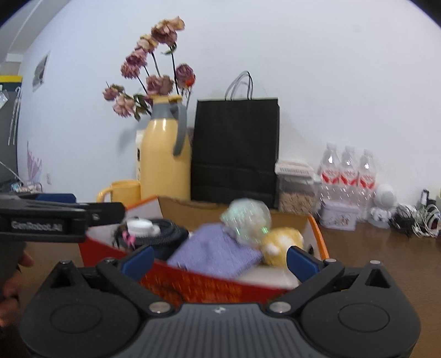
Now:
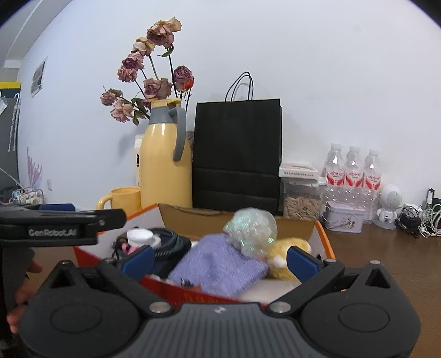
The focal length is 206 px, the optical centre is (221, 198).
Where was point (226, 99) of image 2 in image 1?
[226, 97]
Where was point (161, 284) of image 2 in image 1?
[160, 266]
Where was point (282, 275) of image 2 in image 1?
[274, 263]
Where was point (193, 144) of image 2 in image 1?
[193, 141]
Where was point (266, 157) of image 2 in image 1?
[263, 155]
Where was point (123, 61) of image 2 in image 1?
[127, 58]
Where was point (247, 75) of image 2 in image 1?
[247, 74]
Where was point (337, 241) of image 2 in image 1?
[331, 237]
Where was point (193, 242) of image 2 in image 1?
[190, 232]
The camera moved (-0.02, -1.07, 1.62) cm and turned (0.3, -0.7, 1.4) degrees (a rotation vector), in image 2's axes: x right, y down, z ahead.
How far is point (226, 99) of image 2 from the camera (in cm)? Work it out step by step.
Same point in image 1: (226, 97)
Lens distortion: too large to triangulate
Depth by eye ≈ 62.5 cm
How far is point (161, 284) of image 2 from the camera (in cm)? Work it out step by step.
Same point in image 1: (160, 266)
Lens distortion: too large to triangulate
Depth by eye ≈ 17.6 cm
